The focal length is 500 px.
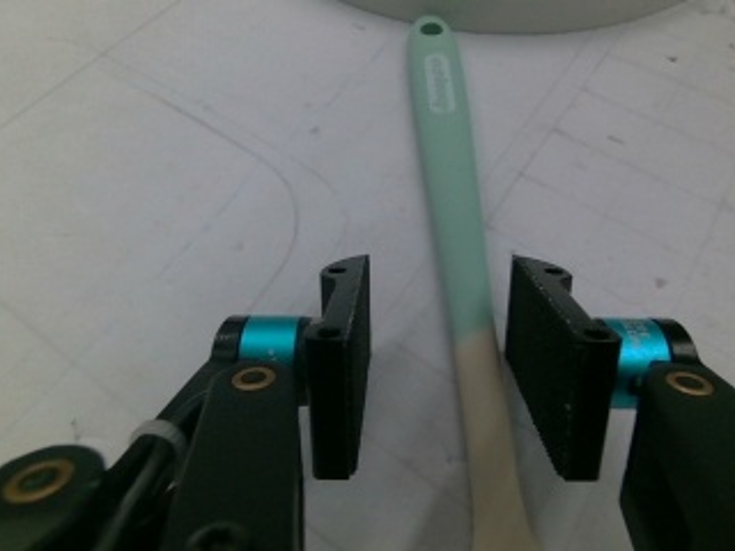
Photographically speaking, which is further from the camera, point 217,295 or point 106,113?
point 106,113

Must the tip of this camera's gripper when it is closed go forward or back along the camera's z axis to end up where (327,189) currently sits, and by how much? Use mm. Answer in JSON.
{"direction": "forward", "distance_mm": 18}

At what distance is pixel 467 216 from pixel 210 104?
85mm

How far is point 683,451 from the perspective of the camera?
51 millimetres

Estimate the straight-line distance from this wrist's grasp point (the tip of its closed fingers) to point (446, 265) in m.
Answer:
0.012

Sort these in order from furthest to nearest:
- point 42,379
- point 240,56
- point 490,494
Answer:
point 240,56 > point 42,379 > point 490,494

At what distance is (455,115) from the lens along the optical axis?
0.132 metres

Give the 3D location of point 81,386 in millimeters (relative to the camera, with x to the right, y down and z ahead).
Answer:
(-61, 24, 109)

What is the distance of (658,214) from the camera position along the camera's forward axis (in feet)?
0.400

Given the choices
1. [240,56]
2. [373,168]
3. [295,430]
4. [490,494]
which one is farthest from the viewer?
[240,56]

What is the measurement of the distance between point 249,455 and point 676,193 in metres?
0.123

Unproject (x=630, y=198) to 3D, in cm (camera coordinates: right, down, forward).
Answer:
(6.8, -2.0, 12.5)

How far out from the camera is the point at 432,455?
0.098 m

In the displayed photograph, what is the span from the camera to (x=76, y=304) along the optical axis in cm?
11.9

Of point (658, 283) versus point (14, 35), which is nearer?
point (658, 283)

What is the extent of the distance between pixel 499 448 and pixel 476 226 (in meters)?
0.047

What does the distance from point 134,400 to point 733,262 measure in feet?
0.461

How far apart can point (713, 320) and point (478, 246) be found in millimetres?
57

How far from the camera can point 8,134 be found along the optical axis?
0.478 feet

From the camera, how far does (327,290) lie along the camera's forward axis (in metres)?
0.091

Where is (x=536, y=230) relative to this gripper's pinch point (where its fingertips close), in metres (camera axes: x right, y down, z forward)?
(0.026, -0.019, 0.009)

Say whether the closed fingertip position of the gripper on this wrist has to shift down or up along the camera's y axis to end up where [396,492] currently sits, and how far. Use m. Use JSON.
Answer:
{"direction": "down", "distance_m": 0.034}

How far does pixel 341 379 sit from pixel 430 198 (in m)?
0.067

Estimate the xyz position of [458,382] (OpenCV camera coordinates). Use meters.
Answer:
(0.018, 0.021, 0.097)

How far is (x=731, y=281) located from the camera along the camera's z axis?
0.112m

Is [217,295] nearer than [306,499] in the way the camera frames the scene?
No

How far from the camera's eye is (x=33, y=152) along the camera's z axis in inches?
5.60
